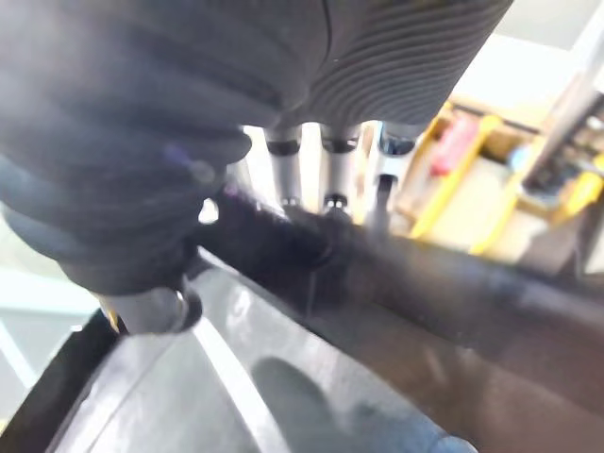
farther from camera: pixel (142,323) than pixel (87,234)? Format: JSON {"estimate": true}
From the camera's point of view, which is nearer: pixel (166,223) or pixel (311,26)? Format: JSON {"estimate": "pixel (311,26)"}
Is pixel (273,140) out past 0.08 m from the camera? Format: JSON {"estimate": true}
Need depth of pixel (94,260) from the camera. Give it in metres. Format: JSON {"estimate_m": 0.076}
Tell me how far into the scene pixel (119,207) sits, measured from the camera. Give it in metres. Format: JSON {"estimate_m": 0.065}
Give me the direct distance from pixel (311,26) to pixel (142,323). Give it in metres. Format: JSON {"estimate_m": 0.128}
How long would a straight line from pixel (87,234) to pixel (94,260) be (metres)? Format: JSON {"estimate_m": 0.011}
